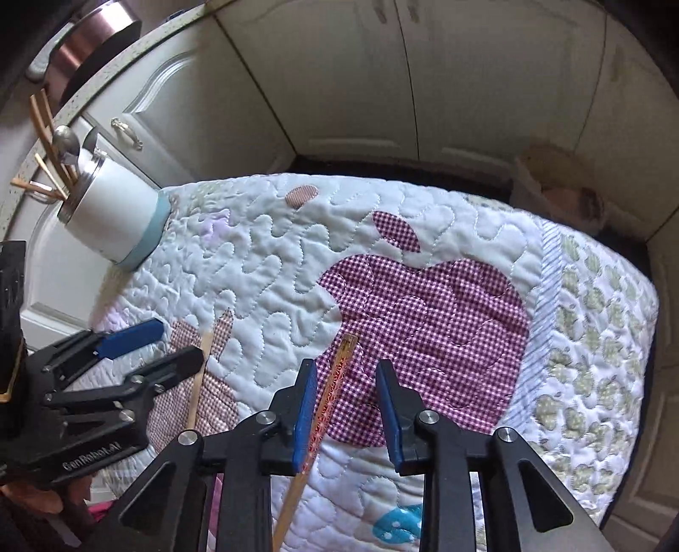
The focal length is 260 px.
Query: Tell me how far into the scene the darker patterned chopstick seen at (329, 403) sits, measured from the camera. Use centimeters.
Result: 13.5 centimetres
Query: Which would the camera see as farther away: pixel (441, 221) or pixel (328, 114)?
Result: pixel (328, 114)
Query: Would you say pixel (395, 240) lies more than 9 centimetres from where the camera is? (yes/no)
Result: yes
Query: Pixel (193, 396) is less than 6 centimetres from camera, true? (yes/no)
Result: no
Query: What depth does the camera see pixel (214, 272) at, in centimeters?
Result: 18.9 centimetres
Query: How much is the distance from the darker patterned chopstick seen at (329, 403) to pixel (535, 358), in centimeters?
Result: 11.7 centimetres
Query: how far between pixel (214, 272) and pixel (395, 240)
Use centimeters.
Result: 13.8 centimetres
